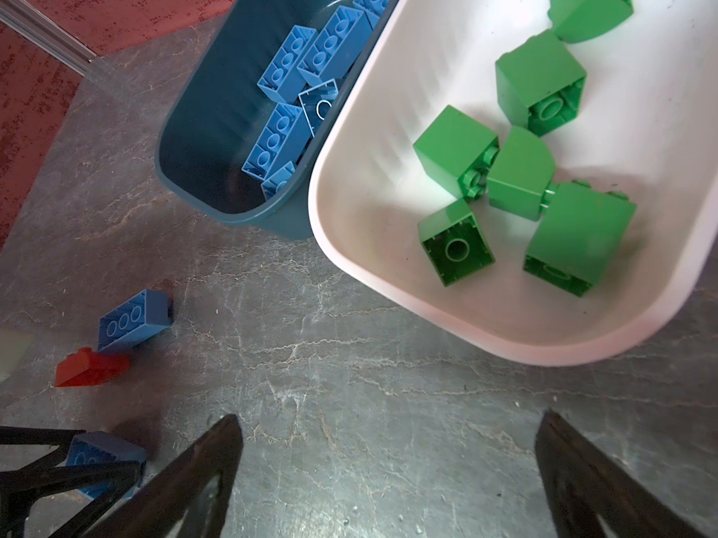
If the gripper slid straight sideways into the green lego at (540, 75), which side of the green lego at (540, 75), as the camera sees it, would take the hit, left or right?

Left.

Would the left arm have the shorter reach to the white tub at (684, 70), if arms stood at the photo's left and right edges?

No.

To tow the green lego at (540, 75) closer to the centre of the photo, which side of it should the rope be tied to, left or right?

Left.

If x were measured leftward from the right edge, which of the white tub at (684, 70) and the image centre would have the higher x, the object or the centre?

The centre.

